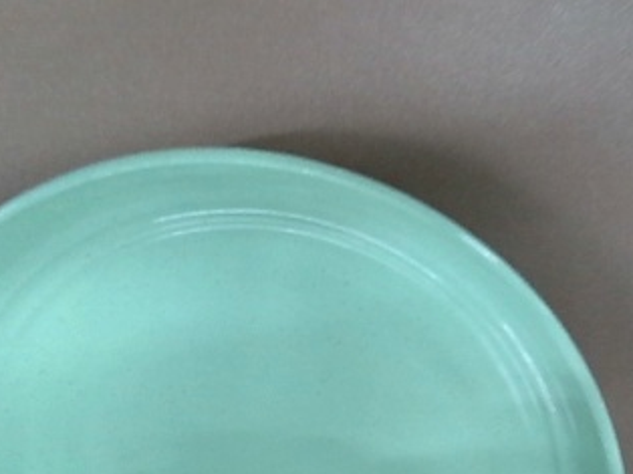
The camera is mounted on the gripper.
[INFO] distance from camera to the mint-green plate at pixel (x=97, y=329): 22 cm
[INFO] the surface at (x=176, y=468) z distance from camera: 22 cm
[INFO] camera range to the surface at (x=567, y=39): 19 cm
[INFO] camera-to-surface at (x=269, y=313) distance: 21 cm
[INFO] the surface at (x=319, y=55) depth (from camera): 20 cm
